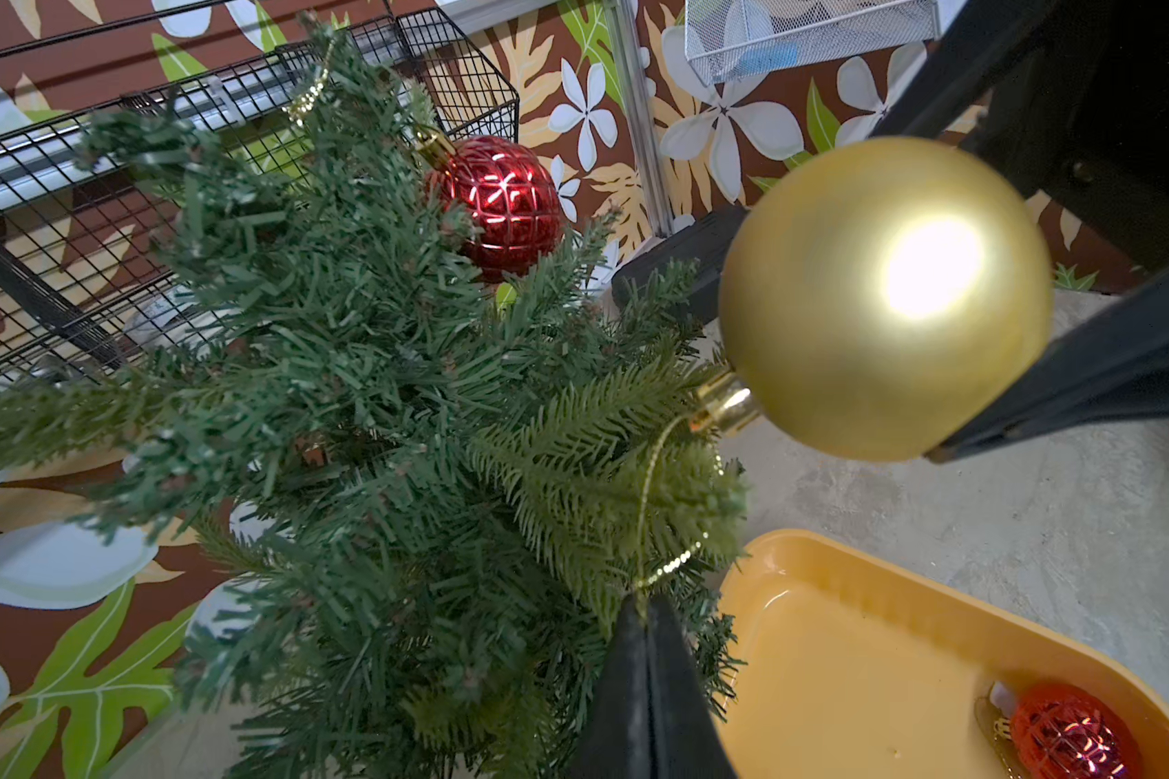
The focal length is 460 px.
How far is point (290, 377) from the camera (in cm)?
12.3
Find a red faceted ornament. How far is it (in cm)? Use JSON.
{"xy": [505, 199], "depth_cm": 17.2}
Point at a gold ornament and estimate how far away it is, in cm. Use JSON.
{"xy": [880, 296], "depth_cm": 7.3}
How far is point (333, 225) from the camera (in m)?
0.149
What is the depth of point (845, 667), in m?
0.329
